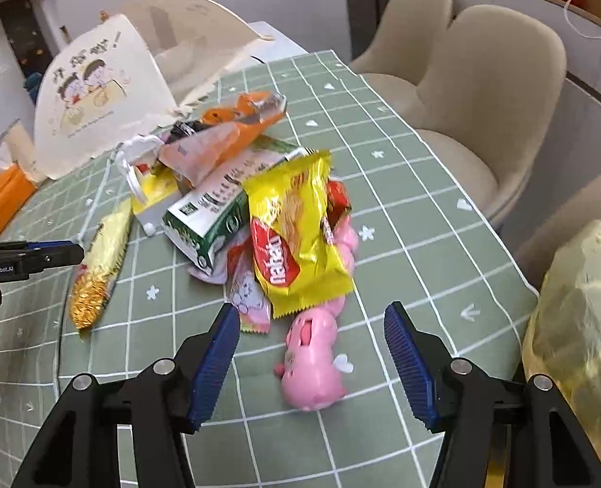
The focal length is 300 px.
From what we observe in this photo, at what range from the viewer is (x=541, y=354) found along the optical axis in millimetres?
129

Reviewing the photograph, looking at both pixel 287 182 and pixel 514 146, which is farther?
pixel 514 146

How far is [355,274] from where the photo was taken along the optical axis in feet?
0.745

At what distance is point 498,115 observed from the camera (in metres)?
0.601

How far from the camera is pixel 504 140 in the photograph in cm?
61.9

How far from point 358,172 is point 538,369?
24.1 cm

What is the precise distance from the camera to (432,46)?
0.821 metres

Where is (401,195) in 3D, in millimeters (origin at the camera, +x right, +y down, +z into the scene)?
(95, -46, 267)

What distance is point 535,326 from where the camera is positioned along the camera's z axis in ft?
0.493

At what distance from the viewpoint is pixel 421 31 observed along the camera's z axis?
83.1 cm

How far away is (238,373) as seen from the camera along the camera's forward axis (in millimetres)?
195

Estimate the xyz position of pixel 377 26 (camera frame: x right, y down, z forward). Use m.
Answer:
(0.425, -1.234, 1.312)

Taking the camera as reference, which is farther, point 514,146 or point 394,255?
point 514,146

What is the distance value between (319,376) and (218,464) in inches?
4.05

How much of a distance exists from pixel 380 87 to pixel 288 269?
1106 mm

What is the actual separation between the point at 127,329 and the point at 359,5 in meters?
1.957

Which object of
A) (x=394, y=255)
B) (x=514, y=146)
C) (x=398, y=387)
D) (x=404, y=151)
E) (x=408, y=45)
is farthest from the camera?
(x=408, y=45)

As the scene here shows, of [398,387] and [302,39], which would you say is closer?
[398,387]

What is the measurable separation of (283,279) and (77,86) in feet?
1.881

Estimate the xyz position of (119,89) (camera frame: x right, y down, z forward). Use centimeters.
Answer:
(-33.5, -27.9, 41.5)

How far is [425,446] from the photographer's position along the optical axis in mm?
144

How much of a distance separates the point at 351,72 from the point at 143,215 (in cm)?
40.2

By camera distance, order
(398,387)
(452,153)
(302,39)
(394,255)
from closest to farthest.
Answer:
(398,387), (394,255), (452,153), (302,39)
